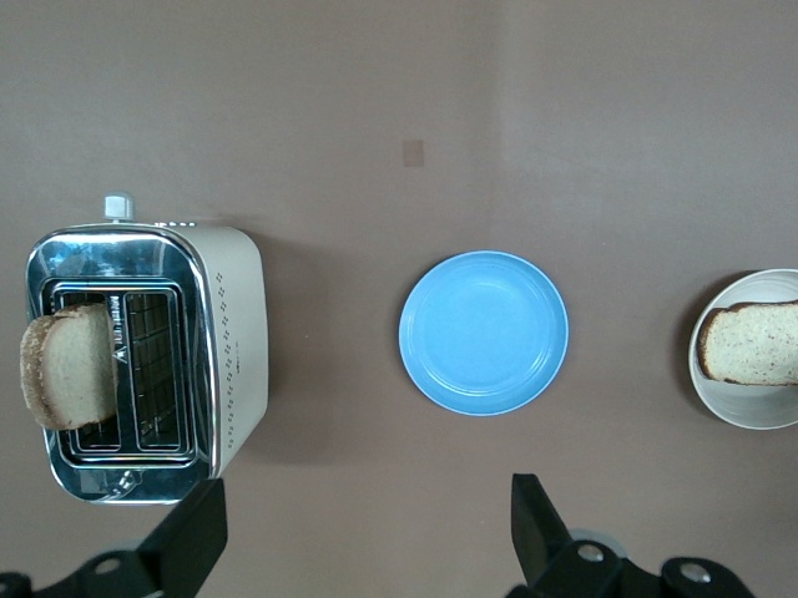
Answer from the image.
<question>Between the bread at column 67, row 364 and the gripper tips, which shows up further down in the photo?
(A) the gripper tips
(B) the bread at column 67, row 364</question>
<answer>(A) the gripper tips</answer>
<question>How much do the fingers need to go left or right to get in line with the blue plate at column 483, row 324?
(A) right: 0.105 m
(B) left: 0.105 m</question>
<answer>(A) right: 0.105 m</answer>
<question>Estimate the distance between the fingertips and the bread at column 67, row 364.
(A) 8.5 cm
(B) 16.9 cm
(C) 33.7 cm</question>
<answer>(C) 33.7 cm</answer>
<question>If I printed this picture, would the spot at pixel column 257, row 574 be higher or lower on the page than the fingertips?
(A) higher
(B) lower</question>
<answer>(B) lower</answer>
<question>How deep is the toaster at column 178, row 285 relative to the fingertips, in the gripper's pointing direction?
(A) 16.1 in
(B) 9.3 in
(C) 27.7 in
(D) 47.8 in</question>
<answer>(B) 9.3 in</answer>
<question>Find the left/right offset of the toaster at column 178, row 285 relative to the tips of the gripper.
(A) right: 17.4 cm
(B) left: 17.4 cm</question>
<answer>(B) left: 17.4 cm</answer>
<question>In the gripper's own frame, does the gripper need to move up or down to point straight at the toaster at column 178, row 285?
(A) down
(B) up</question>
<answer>(B) up</answer>
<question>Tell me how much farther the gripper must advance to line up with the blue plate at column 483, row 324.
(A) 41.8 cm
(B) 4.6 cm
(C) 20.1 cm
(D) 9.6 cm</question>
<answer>(A) 41.8 cm</answer>
